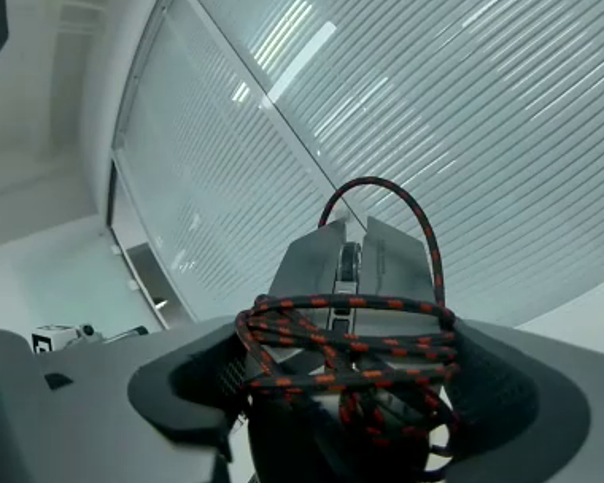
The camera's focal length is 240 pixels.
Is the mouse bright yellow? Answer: No, it's grey and black.
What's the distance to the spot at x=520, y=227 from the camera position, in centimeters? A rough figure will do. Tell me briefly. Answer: The spot at x=520, y=227 sits about 35 cm away.
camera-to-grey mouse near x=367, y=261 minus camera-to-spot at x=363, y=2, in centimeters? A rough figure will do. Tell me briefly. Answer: Close to -24 cm.
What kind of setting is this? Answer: An indoor room with glass partitions.
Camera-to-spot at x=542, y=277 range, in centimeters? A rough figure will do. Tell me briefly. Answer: I'd say 35 cm.
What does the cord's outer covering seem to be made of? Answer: It seems to be made of braided fabric.
